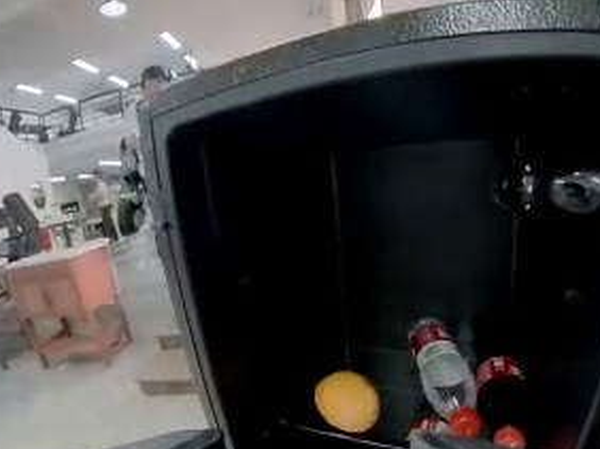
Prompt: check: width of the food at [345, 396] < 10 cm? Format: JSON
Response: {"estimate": true}

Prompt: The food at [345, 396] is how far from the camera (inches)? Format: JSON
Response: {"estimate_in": 14.3}

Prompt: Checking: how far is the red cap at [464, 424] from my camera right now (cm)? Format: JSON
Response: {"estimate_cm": 31.3}

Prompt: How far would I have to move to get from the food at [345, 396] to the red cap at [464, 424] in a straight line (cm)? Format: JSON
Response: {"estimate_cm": 13.8}

